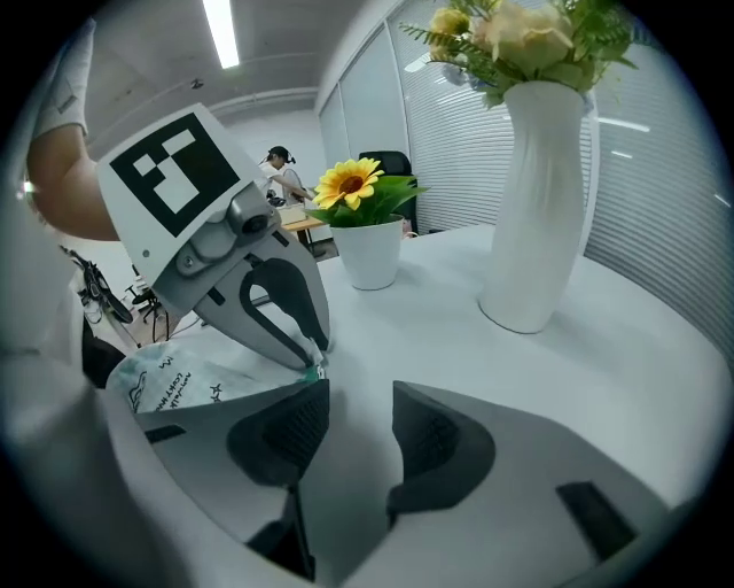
The camera is separated from the spot at pixel [266, 272] by 5.4 inches.
The camera is separated from the spot at pixel [305, 138] by 82.7 inches.
The camera is separated from the spot at pixel [403, 312] by 8.2 inches.
The camera is separated from the spot at pixel [310, 179] by 94.2 inches.
